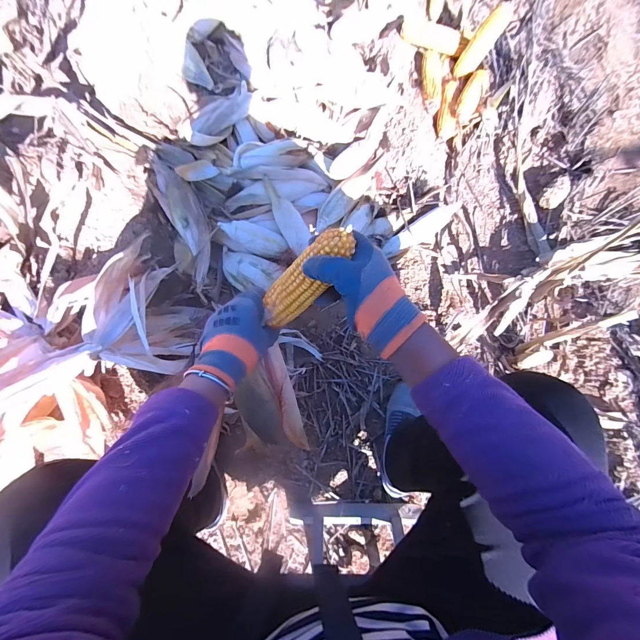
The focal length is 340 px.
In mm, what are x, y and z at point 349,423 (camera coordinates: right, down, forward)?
(66, 233, 765)

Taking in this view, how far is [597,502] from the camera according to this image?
0.258 metres

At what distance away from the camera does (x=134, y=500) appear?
283 millimetres

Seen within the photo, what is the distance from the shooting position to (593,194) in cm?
80.5

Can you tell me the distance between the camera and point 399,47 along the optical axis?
3.057 feet

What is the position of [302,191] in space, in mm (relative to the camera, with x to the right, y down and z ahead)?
(-42, -311, 820)

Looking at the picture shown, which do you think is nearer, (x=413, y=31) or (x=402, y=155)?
(x=402, y=155)

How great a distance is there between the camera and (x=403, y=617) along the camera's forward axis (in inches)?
13.41

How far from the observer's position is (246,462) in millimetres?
741

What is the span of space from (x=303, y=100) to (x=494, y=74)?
1.673 feet

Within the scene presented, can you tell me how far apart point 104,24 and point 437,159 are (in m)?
0.959

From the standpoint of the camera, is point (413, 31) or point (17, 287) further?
point (413, 31)

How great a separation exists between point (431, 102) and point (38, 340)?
1.033 metres

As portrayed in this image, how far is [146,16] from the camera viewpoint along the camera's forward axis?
0.867 meters

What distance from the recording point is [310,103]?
0.879 m

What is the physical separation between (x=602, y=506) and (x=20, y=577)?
0.424 meters

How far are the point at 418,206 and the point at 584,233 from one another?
1.266 feet

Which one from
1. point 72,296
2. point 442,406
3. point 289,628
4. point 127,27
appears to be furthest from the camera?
point 127,27

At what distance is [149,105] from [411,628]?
1104 millimetres

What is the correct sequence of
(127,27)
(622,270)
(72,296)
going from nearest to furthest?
(72,296) → (622,270) → (127,27)

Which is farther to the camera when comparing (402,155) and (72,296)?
(402,155)

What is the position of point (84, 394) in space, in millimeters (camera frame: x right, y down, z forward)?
(-422, 133, 608)

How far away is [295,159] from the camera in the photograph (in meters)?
0.800
